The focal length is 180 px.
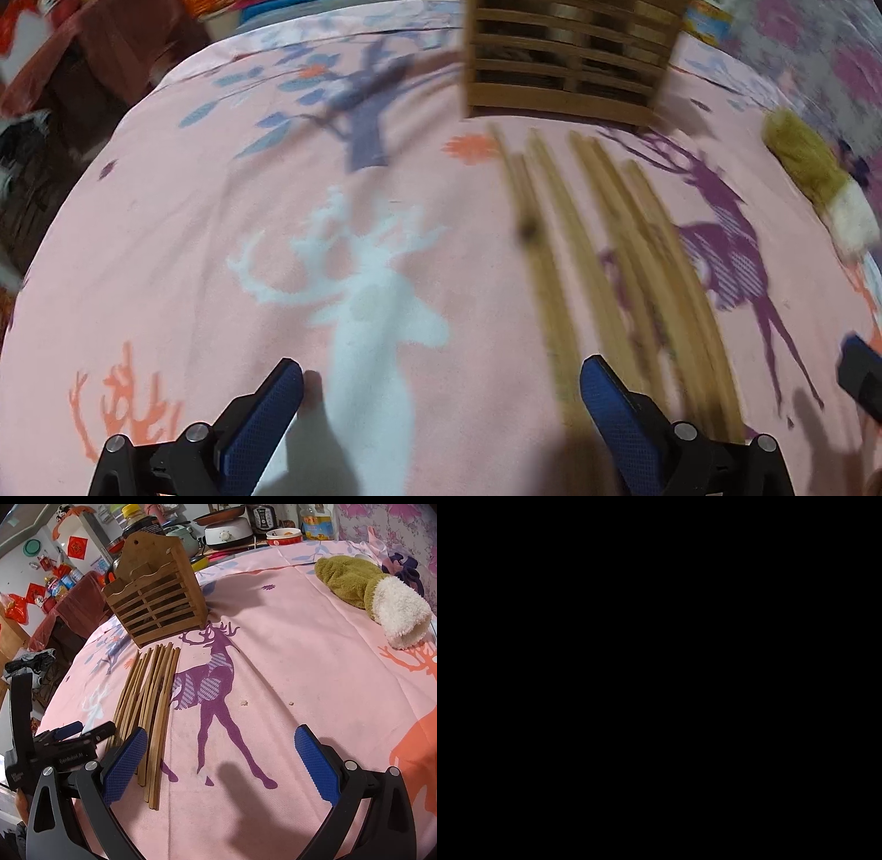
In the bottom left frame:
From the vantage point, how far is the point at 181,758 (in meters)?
0.15

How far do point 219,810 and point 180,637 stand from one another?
0.820 ft

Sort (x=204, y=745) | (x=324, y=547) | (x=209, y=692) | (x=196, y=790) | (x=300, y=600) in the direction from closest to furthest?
(x=196, y=790) → (x=204, y=745) → (x=209, y=692) → (x=300, y=600) → (x=324, y=547)

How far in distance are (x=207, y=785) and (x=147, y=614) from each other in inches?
10.15

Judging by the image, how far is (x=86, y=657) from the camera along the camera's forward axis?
438 mm

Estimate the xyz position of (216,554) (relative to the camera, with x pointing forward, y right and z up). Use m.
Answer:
(0.673, -0.014, 0.582)

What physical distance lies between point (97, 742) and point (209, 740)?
0.12m

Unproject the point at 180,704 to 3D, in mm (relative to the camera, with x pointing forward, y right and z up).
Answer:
(193, -42, -24)

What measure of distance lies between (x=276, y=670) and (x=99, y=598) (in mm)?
2191

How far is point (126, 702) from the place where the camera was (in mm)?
234

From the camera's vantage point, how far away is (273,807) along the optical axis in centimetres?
10.2

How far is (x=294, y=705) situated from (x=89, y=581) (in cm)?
225.7

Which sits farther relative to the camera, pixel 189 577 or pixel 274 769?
pixel 189 577

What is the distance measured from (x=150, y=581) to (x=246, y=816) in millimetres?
296

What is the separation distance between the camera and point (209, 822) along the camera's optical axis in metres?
0.11

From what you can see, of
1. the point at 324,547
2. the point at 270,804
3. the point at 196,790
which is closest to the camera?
the point at 270,804

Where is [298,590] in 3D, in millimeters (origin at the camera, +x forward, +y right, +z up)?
(249, 132, 150)

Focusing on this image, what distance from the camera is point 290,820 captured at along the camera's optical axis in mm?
91

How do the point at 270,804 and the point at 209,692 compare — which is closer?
the point at 270,804

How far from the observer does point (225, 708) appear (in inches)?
6.63

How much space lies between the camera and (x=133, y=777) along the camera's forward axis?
0.15 meters

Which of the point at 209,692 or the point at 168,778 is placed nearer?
the point at 168,778

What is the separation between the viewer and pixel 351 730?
0.361ft
